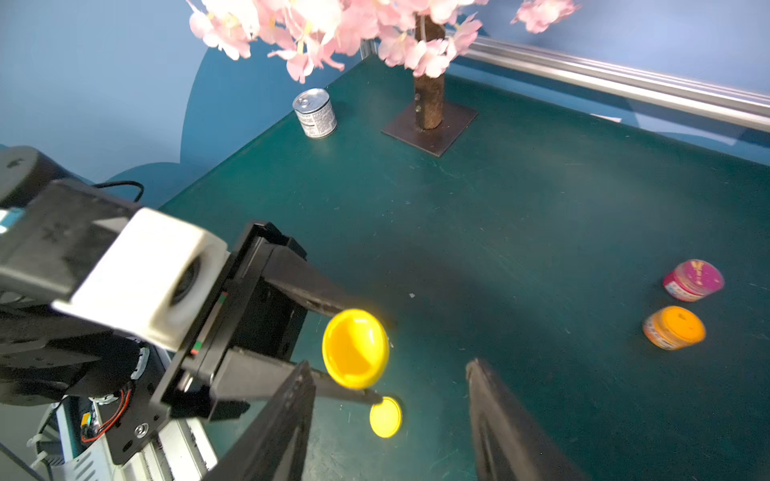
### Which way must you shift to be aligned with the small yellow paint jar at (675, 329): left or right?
right

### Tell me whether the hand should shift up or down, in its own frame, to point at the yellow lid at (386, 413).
down

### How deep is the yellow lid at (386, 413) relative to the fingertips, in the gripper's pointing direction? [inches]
4.3 in

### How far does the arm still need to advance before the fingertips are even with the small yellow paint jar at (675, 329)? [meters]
0.139 m

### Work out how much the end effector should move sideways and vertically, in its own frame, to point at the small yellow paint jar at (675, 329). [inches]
11.4 in to the right, 4.8 in down

